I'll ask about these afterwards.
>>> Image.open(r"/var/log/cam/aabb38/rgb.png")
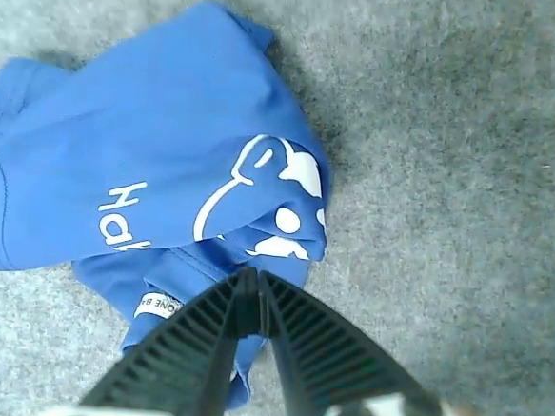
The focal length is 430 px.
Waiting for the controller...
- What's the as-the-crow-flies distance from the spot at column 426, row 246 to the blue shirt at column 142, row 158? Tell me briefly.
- Roughly 15.1cm in a straight line.
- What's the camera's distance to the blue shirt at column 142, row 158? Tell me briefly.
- Close to 19.9cm.
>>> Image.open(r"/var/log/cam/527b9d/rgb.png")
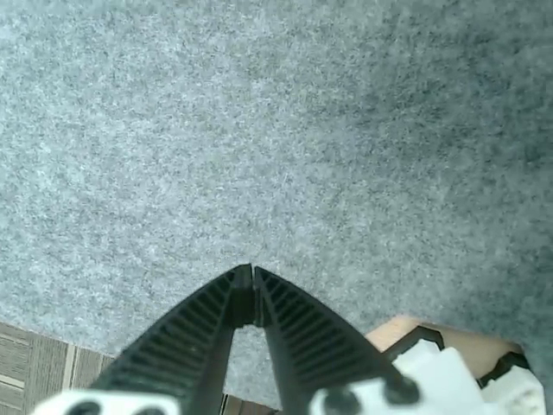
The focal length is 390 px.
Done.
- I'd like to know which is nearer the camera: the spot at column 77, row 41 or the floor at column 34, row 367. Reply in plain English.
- The spot at column 77, row 41, by the look of it.
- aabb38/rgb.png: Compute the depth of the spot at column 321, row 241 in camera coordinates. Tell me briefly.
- About 17.2cm from the camera.
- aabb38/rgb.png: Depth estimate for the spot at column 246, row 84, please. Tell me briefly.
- Approximately 19.0cm.
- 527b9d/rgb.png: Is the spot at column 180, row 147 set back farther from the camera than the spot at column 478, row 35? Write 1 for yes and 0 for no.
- 1
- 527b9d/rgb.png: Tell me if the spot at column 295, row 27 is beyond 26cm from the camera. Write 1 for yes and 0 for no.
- 0
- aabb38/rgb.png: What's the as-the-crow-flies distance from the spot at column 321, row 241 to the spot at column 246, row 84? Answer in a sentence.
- That's roughly 7.7cm.
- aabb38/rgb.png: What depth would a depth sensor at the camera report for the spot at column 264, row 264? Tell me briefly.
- Roughly 22.5cm from the viewpoint.
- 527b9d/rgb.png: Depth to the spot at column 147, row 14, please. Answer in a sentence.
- The spot at column 147, row 14 sits about 20.7cm away.
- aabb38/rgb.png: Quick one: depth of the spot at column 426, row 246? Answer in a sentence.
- The camera is 22.8cm from the spot at column 426, row 246.
